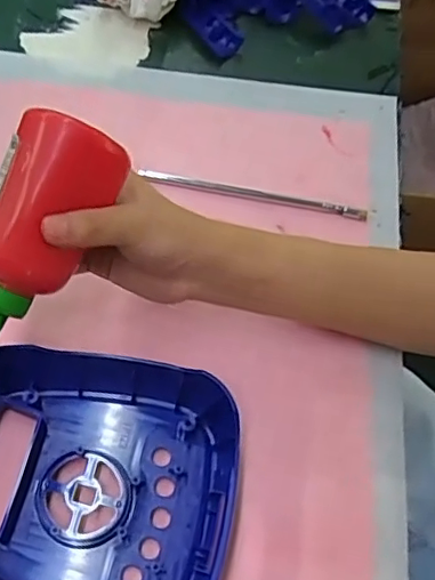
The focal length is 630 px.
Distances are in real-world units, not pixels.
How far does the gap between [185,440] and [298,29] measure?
0.423 metres

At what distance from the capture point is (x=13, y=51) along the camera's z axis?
56.6 centimetres

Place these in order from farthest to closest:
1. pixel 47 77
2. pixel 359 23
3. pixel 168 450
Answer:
1. pixel 359 23
2. pixel 47 77
3. pixel 168 450

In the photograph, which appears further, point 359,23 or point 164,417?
point 359,23

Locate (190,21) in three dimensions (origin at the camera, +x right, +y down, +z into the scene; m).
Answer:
(-0.029, -0.255, 0.607)

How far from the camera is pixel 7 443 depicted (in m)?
0.489

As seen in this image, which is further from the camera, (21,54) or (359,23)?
(359,23)

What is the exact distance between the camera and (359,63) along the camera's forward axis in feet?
2.002

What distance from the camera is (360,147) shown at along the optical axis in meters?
0.555

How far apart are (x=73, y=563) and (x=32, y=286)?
0.529 ft

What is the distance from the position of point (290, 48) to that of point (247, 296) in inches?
12.09

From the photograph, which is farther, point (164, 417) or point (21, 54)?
point (21, 54)

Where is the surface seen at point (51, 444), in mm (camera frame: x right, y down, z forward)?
(-105, 97, 387)

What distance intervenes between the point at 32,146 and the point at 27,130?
1.1 centimetres

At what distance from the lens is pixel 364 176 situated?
1.779 ft

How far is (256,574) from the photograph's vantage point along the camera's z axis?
1.242 feet

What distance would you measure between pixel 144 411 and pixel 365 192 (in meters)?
0.261

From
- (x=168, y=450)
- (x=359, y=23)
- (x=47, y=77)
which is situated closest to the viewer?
(x=168, y=450)

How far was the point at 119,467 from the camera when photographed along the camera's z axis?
38.3 cm

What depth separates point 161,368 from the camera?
393 millimetres

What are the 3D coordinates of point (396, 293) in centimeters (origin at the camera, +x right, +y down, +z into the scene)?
(11.2, 0.3, 42.8)

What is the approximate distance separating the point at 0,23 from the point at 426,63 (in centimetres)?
95.2

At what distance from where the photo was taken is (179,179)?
51.0 cm
